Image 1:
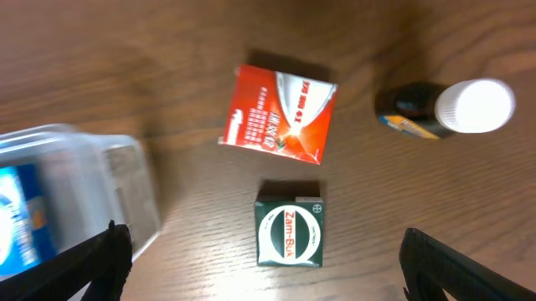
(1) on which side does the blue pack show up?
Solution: left
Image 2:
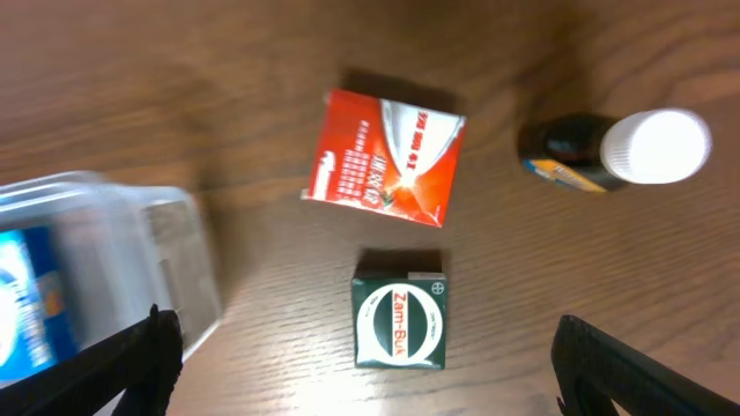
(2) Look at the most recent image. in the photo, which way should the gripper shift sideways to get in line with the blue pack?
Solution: left
